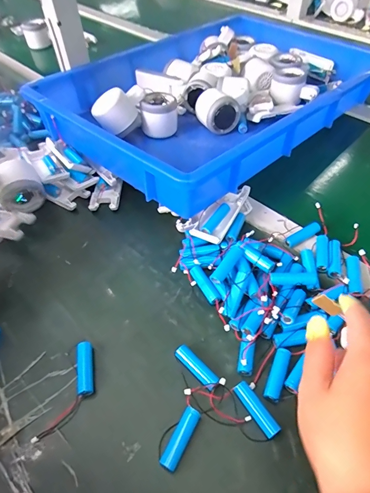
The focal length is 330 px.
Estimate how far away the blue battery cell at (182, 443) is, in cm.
29.3
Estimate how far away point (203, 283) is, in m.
0.38
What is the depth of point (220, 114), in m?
0.50
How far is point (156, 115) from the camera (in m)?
0.51
